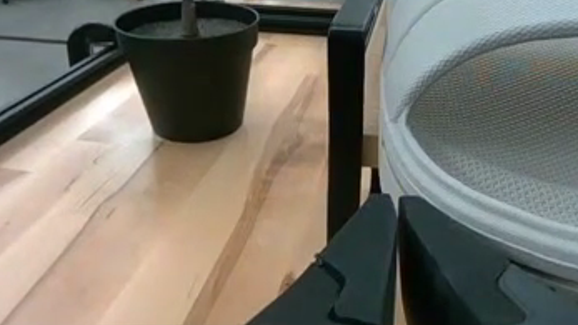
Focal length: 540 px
[request] Depth estimate for point (184, 207), please.
A: 272 millimetres
B: 456 millimetres
[reply] B
[request] Which of these two is further from the camera: point (140, 49), point (114, 312)?
A: point (114, 312)
B: point (140, 49)
[reply] B
[request] Tell me how far into the scene point (295, 239) sits, measured from the camera.
A: 2342 millimetres
B: 420 millimetres
C: 744 millimetres
D: 1320 millimetres
[reply] B
[request] How far into the scene is point (315, 234), counting from the camera?
A: 427 millimetres
B: 721 millimetres
[reply] A
[request] How far into the scene is point (2, 222), counting from the camera?
A: 260 millimetres
B: 749 millimetres
C: 441 millimetres
D: 1272 millimetres
[reply] C
[request] How far does point (295, 239) sit from point (77, 245)?
A: 158 millimetres
B: 82 millimetres
[reply] A
[request] So how far away from us is point (77, 245) in this picture?
A: 255 millimetres
B: 676 millimetres
C: 415 millimetres
[reply] C
